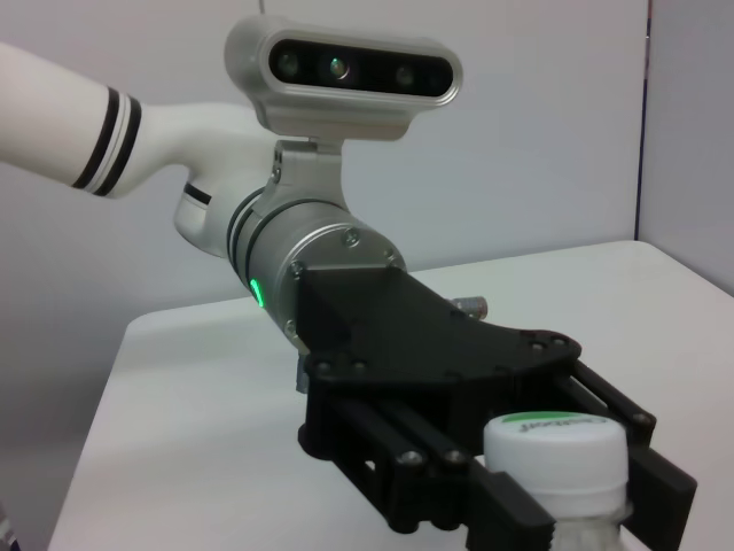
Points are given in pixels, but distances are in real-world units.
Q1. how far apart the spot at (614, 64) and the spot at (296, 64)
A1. approx. 59.5 cm

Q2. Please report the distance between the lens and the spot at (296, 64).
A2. approx. 25.4 cm

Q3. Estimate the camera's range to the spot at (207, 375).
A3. approx. 62.7 cm

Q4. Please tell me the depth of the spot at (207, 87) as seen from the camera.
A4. approx. 68.1 cm

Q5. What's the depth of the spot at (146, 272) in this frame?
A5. approx. 74.6 cm

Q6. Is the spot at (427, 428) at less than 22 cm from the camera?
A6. yes

